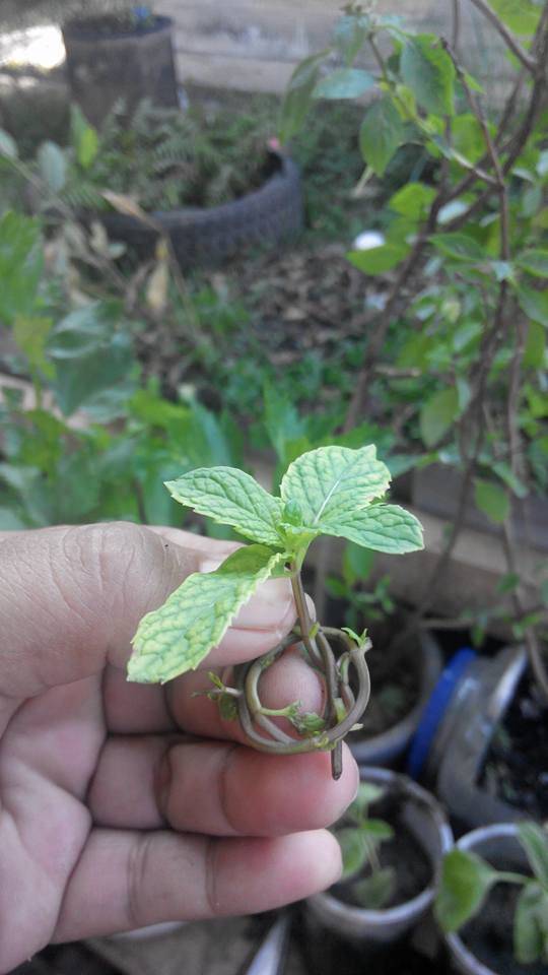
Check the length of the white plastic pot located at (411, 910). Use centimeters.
11.4
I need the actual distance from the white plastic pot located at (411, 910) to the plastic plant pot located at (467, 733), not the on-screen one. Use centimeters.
13.6
